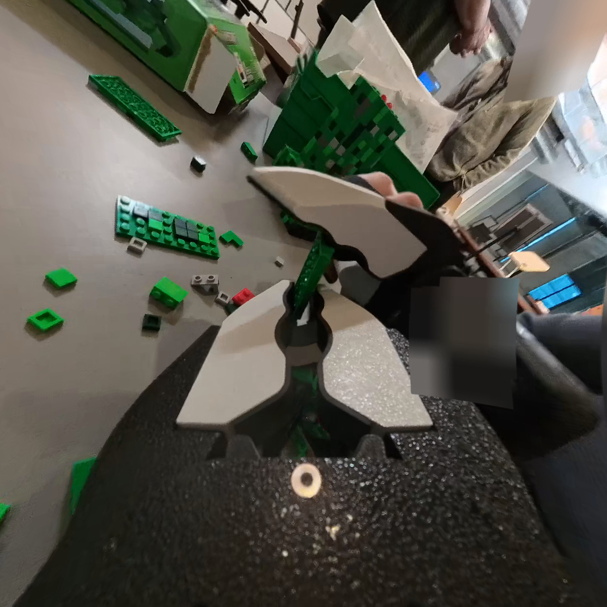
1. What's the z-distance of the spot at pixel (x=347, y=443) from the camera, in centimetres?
7.3 centimetres.
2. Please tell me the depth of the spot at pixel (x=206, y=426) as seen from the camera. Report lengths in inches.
2.5 inches.
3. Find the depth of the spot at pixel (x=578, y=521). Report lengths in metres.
0.192 metres.
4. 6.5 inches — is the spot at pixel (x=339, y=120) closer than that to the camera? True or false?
False.
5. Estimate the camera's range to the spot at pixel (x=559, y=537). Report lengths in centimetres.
20.2 centimetres.
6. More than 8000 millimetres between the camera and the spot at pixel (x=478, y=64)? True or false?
False.
